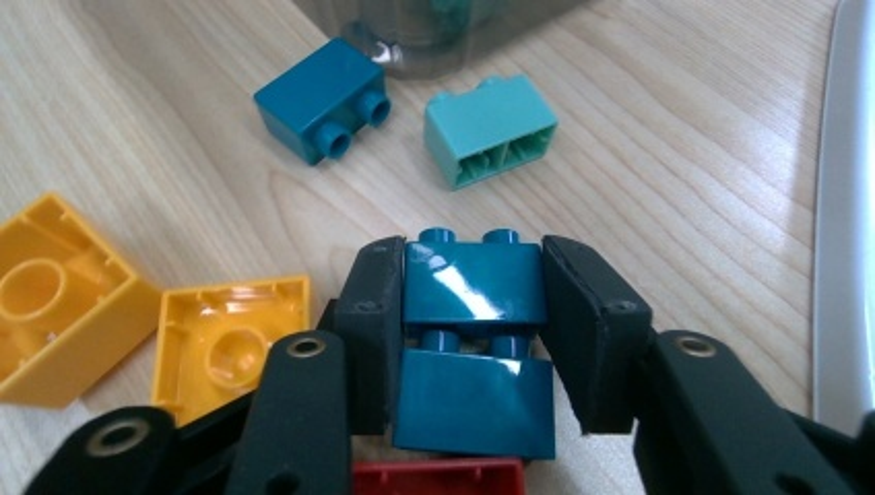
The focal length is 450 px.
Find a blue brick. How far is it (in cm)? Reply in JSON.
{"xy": [327, 97], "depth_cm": 12.0}
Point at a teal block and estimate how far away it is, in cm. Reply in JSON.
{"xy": [490, 126], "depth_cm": 11.8}
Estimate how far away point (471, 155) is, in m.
0.13
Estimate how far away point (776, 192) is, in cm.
13.1
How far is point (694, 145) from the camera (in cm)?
13.7
